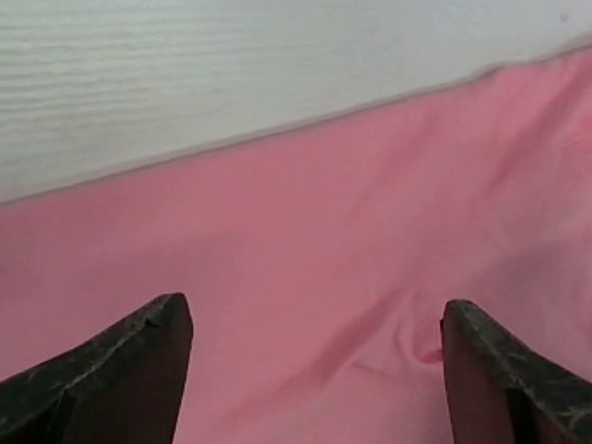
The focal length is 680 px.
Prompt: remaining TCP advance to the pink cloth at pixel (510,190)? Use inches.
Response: 5.2

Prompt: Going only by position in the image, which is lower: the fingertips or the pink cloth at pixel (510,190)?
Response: the fingertips

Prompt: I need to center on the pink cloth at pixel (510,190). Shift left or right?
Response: right

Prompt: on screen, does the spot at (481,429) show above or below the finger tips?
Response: below

